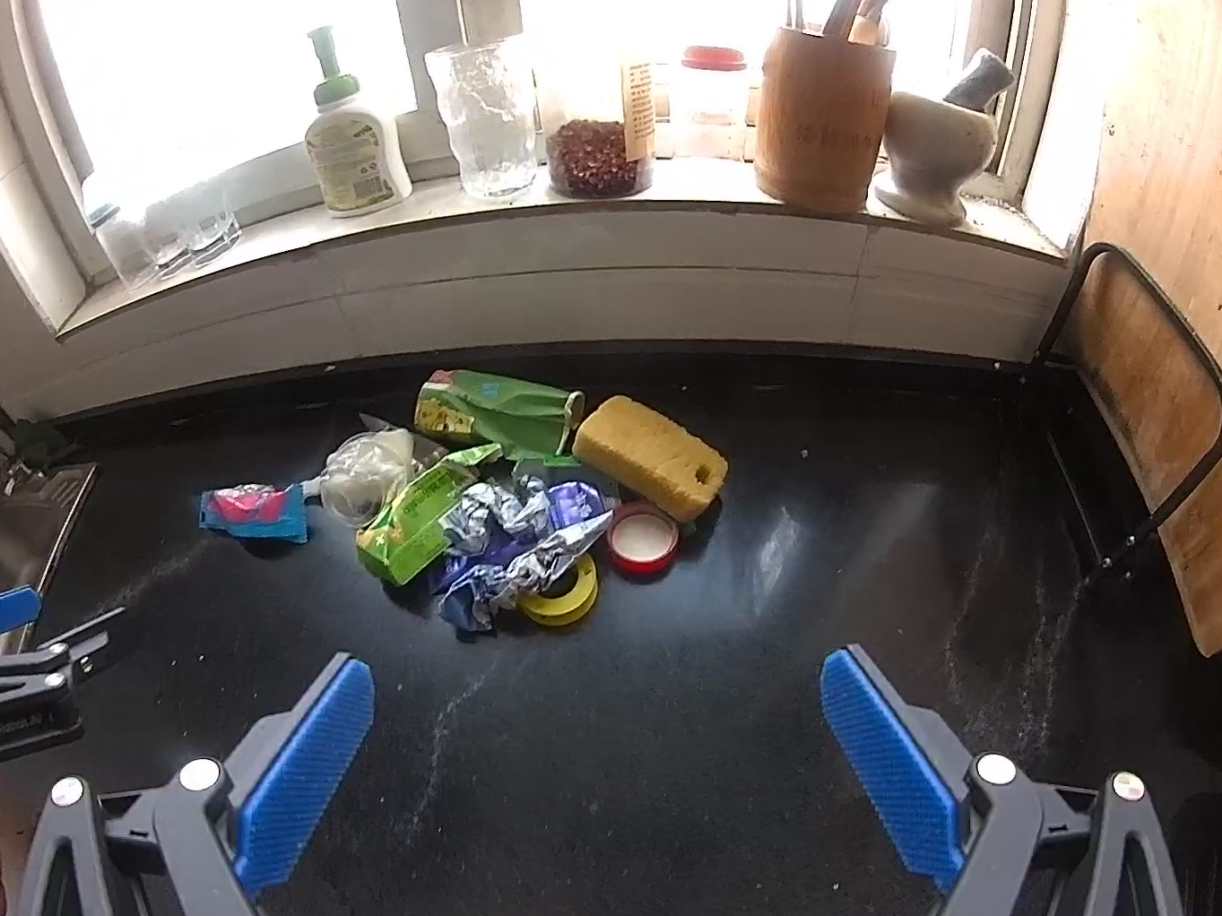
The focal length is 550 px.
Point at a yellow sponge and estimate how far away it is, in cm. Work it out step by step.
Position in the image: (647, 453)
Edges: (588, 416), (715, 496)
Span in the image = √((715 − 588)² + (496 − 416)²) = 150 px
Real span ≈ 10.4 cm
Depth = focal length × real span ÷ span in the image = 550 × 10.4 ÷ 150 = 38.1 cm
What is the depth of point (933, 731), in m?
0.077
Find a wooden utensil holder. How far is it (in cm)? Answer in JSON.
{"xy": [827, 88], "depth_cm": 26.0}
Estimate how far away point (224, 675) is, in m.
0.348
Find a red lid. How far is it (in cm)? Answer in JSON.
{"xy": [697, 56], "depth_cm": 29.3}
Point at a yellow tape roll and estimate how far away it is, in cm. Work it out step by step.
Position in the image: (548, 610)
Edges: (532, 619), (595, 577)
Span in the image = √((595 − 532)² + (619 − 577)²) = 76 px
Real span ≈ 5.0 cm
Depth = focal length × real span ÷ span in the image = 550 × 5.0 ÷ 76 = 36.2 cm
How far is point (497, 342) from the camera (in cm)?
46.9
